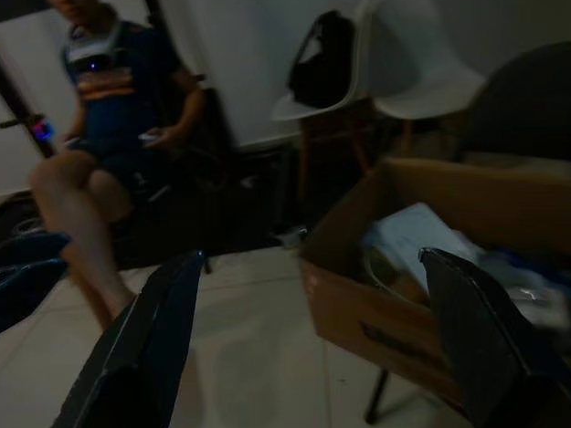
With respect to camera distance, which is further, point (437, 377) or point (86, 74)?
point (86, 74)

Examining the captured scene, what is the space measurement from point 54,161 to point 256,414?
868mm

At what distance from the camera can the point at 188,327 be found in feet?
0.316

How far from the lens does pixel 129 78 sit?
48.55 inches

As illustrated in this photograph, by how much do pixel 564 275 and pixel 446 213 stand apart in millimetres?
192

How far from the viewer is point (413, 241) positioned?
62.7 centimetres

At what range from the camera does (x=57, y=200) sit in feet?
3.123

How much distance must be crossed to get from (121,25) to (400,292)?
48.45 inches

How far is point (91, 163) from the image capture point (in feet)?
3.700

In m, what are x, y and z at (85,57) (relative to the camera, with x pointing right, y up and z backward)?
(-0.644, 0.502, -1.183)

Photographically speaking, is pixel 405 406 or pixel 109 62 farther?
pixel 109 62

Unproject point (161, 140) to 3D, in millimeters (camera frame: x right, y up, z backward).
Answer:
(-418, 249, -1242)

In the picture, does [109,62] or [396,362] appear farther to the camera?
[109,62]

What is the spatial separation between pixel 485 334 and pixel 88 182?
3.774ft

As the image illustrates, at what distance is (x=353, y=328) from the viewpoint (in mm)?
526

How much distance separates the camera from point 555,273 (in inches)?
20.80

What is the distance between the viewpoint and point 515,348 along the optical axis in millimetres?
70
